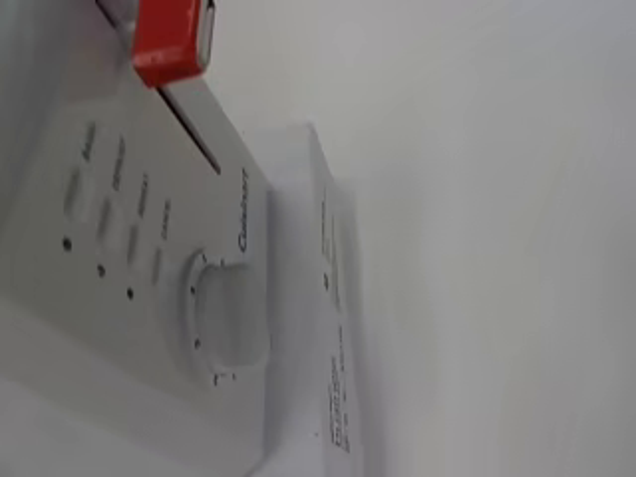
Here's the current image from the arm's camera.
Which is further off, the point at (326, 452) or the point at (442, 408)? Tell me briefly. Probably the point at (442, 408).
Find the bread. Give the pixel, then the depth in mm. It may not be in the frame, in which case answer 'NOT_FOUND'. NOT_FOUND
Quick one: depth of the point at (209, 366)? Answer in a sentence. The depth is 200 mm.
